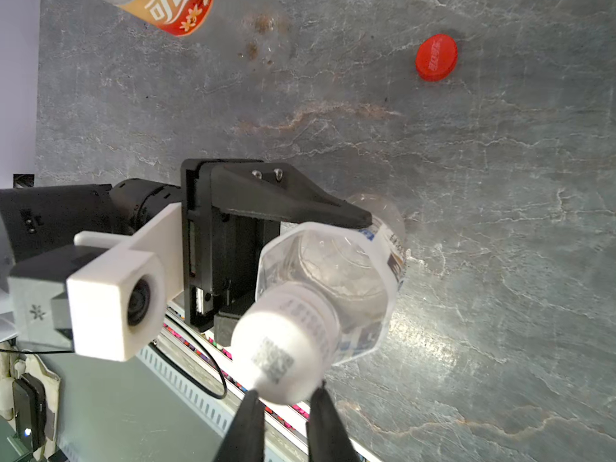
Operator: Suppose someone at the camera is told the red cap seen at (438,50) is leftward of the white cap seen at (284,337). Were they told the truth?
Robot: no
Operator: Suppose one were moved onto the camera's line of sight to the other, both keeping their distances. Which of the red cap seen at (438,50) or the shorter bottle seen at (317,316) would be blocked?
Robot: the red cap
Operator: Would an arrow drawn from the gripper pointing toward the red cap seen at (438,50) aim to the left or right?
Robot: right
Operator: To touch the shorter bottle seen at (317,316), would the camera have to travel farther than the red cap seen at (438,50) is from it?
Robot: no
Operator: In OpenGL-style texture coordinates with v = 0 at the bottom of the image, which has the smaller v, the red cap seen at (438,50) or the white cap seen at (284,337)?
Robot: the white cap
